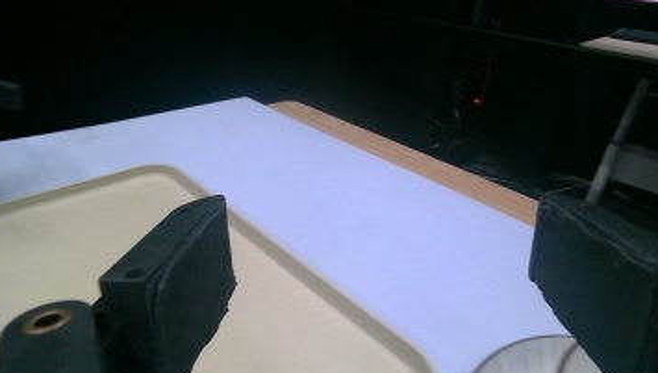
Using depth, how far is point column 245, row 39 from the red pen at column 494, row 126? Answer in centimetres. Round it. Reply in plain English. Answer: This photo doesn't show any red pen.
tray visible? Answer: Yes.
